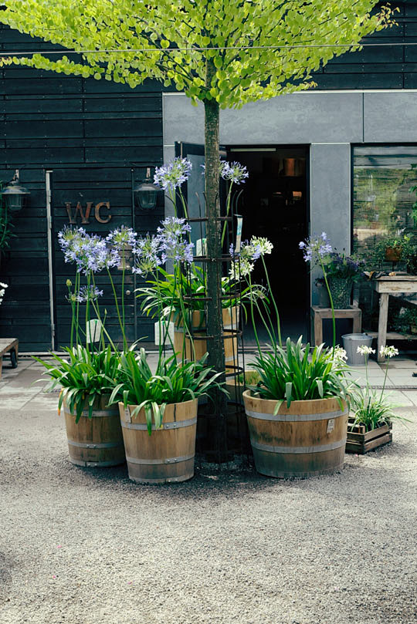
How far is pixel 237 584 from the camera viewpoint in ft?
13.0

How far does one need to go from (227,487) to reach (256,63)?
10.3ft

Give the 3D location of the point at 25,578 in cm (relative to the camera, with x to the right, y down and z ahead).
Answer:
(-97, 142, 409)

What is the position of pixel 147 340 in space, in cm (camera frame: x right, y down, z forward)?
(-91, 43, 1154)

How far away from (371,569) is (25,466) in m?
3.12

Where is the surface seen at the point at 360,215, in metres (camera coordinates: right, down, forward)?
(2.25, -1.43, 11.35)

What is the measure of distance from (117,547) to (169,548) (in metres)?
0.30

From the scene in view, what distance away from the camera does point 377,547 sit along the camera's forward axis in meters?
4.41

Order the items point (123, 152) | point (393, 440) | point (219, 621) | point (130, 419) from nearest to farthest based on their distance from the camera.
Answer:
point (219, 621) → point (130, 419) → point (393, 440) → point (123, 152)

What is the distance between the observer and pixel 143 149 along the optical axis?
11.2 metres

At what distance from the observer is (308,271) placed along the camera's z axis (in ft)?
37.6

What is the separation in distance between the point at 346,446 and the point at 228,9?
11.6 ft

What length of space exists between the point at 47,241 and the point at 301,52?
239 inches

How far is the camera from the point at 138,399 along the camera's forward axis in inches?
217

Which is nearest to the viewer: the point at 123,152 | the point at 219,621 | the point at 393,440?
the point at 219,621

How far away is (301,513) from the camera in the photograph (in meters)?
4.94

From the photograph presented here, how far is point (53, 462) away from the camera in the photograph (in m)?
6.23

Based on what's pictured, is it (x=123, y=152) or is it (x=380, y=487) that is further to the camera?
(x=123, y=152)

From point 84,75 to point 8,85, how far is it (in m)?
5.23

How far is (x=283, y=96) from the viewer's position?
1098 centimetres

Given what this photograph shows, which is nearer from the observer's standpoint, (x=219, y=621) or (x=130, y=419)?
(x=219, y=621)

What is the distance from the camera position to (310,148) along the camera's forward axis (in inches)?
442
